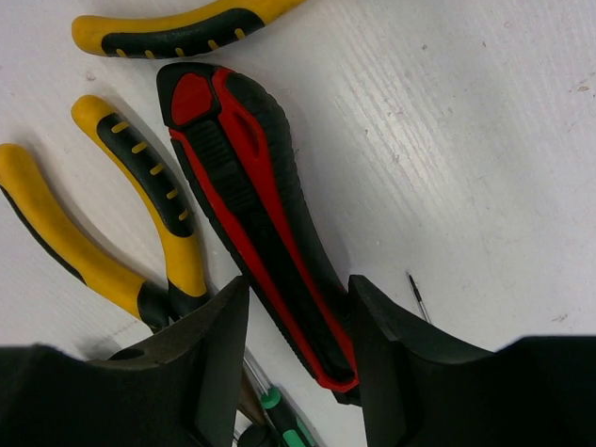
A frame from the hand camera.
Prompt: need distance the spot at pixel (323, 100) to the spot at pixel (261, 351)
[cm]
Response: 11.5 centimeters

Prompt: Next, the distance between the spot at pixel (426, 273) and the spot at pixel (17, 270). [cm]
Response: 17.6 centimeters

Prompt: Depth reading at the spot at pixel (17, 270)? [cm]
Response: 15.9 centimeters

